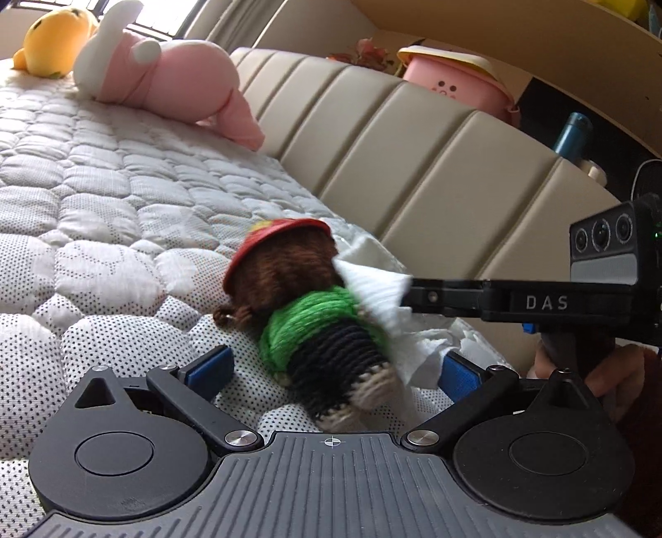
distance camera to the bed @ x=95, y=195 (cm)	20.1
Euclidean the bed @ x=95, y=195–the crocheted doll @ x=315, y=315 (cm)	21.8
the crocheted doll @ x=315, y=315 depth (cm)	14.6
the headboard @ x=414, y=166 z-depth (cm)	53.9
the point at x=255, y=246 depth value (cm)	16.6
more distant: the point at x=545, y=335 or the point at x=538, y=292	point at x=545, y=335
